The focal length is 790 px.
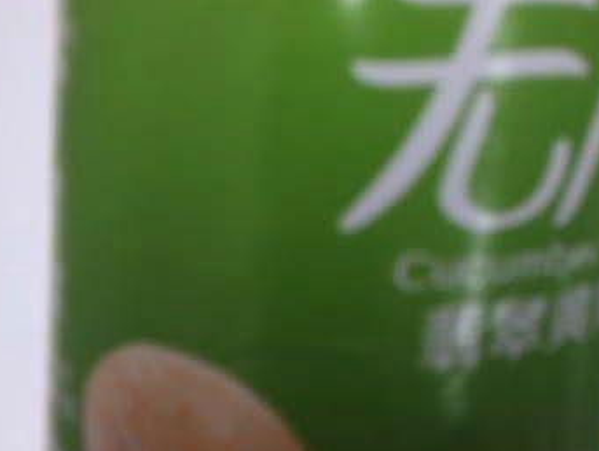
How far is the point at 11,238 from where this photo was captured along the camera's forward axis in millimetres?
232

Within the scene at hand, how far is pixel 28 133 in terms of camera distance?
22.4cm

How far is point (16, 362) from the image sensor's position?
238 millimetres

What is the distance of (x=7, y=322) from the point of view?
23.7 cm

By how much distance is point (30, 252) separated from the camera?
0.23 metres

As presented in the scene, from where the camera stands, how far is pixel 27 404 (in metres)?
0.24
